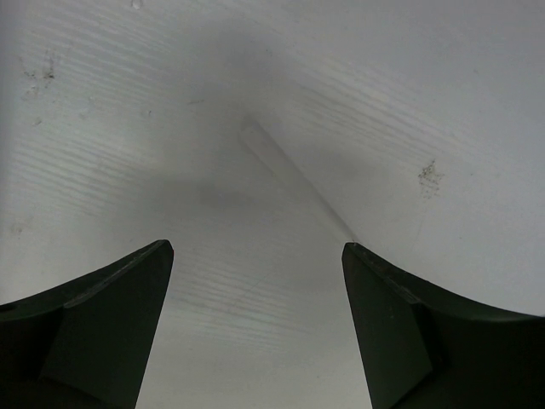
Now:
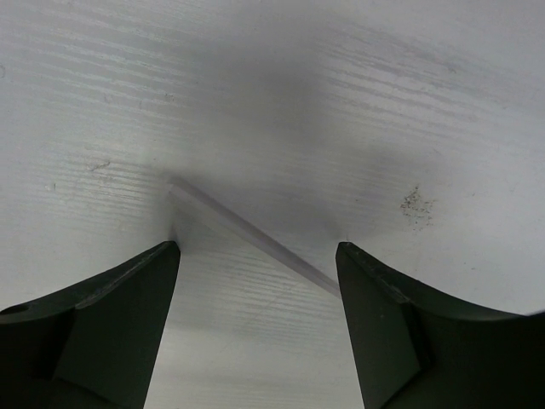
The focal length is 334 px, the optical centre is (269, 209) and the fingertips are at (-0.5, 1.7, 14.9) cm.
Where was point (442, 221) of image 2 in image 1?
[446, 193]
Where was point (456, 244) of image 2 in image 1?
[452, 215]
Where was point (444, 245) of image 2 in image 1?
[443, 214]
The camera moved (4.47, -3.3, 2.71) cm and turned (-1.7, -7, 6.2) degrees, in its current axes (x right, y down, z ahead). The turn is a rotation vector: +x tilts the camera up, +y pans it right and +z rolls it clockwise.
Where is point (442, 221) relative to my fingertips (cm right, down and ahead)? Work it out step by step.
Match in image 1: (446, 193)
Lens distortion: small
Corrected for the turn = (446, 193) rotated by (1.7, 7, -6.2) degrees = (499, 159)
Parallax in y = 159 - 221 = -62 px
Pixels from centre = 159 - 209 = -50 px
Depth = (focal length · move down - pixels from centre · move ahead) / parallax = (334 · (-3.3) - (-50) · 2.71) / (-62) = (-1102.2 - (-135.5)) / (-62) = -966.7 / (-62) = 15.6 cm
Right of the camera = (x - centre x) · depth / focal length = (442 - 269) · 15.6 / 334 = 8.1 cm
Down from the camera = (y - centre y) · depth / focal length = (221 - 209) · 15.6 / 334 = 0.6 cm
Offset = (right, down, depth) - fingertips = (8.1, 0.6, 15.6) - (-0.5, 1.7, 14.9) = (8.6, -1.1, 0.7) cm
Between the fingers? no
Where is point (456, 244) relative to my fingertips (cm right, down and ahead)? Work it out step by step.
Match in image 1: (452, 215)
Lens distortion: small
Corrected for the turn = (452, 215) rotated by (1.7, 7, -6.2) degrees = (508, 181)
Parallax in y = 181 - 244 = -63 px
Pixels from centre = 181 - 209 = -28 px
Depth = (focal length · move down - pixels from centre · move ahead) / parallax = (334 · (-3.3) - (-28) · 2.71) / (-63) = (-1102.2 - (-75.88)) / (-63) = -1026.32 / (-63) = 16.3 cm
Right of the camera = (x - centre x) · depth / focal length = (456 - 269) · 16.3 / 334 = 9.1 cm
Down from the camera = (y - centre y) · depth / focal length = (244 - 209) · 16.3 / 334 = 1.7 cm
Offset = (right, down, depth) - fingertips = (9.1, 1.7, 16.3) - (-0.5, 1.7, 14.9) = (9.6, 0.0, 1.4) cm
Between the fingers? no
